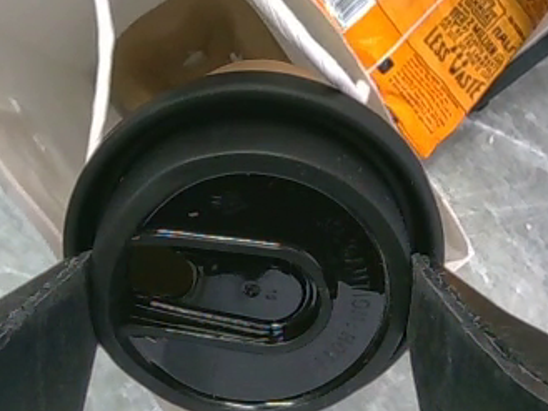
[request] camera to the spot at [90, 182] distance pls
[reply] 14.5 cm.
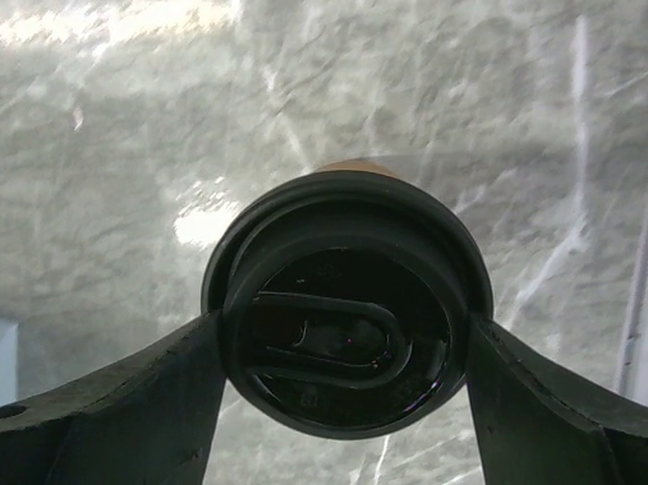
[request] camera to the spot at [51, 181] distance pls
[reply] 25.2 cm.
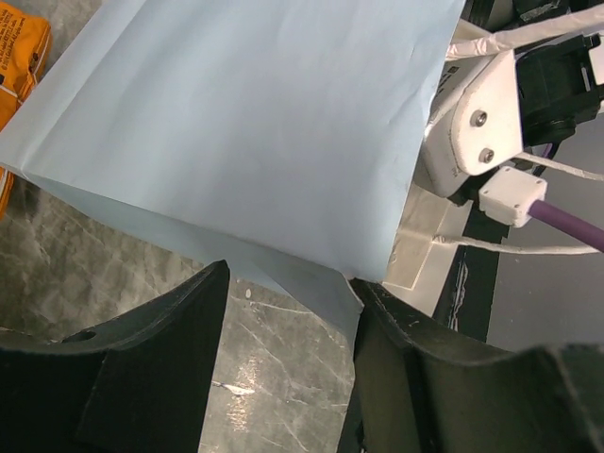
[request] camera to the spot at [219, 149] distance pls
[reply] 16.3 cm.
